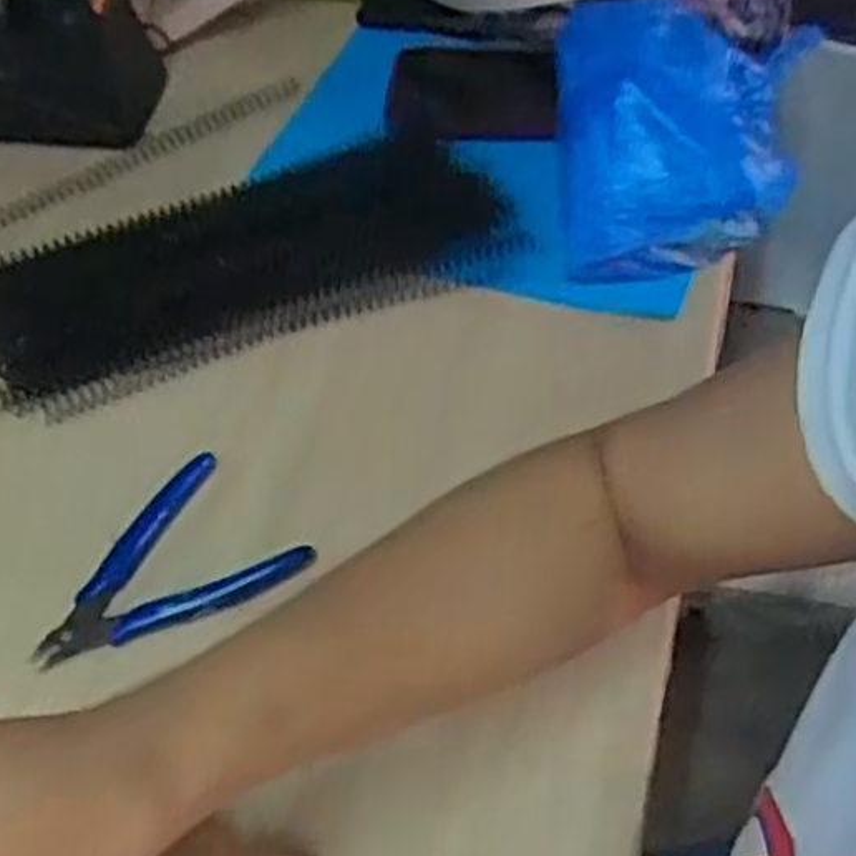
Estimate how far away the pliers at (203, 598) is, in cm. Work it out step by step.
Edge pixels: (216, 460), (33, 660)
Real size across the view ≈ 12.4 cm
Size in pixels = sqrt((216 - 33)^2 + (660 - 460)^2) = 271 px
Focal length ≈ 1190 px
Depth = focal length * real size / size in pixels = 1190 * 12.4 / 271 = 54.5 cm
